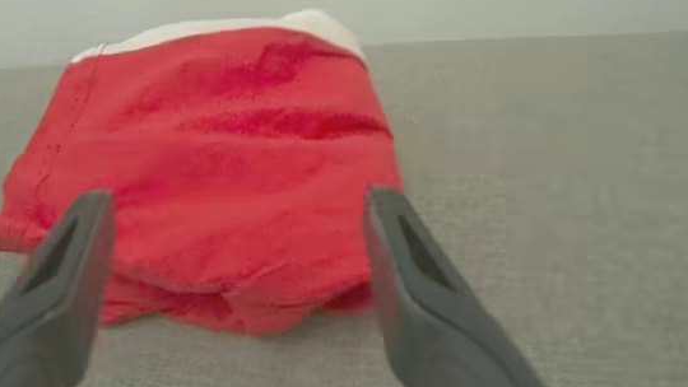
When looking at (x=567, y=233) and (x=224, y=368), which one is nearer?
(x=224, y=368)

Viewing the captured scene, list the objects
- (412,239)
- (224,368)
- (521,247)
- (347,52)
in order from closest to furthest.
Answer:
(412,239) → (224,368) → (521,247) → (347,52)

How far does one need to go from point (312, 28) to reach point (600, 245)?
15.8cm

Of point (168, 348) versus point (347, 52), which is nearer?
point (168, 348)

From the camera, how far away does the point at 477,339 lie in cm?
8.2

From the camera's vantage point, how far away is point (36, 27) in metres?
0.649

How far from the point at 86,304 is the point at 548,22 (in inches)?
22.26

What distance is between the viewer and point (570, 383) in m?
0.202

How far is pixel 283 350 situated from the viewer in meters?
0.218

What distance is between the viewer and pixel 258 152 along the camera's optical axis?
0.771 feet

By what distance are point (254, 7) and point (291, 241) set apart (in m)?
0.454

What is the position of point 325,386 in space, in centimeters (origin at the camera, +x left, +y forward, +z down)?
(0.6, 20.7, 6.4)

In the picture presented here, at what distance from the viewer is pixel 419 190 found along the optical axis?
11.25 inches

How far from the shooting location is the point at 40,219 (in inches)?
9.22

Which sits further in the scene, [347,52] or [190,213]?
[347,52]

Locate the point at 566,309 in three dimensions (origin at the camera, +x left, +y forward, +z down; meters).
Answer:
(-0.076, 0.226, 0.040)

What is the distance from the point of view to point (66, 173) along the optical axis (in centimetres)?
24.2

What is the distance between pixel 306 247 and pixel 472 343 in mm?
127

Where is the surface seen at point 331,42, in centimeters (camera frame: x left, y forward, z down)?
(0.6, 29.7, -7.2)

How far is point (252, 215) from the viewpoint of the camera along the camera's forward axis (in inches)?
8.47

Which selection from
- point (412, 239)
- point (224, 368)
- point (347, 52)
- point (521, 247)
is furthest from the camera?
point (347, 52)

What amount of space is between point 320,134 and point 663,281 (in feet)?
0.450

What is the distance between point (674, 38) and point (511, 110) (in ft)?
0.489
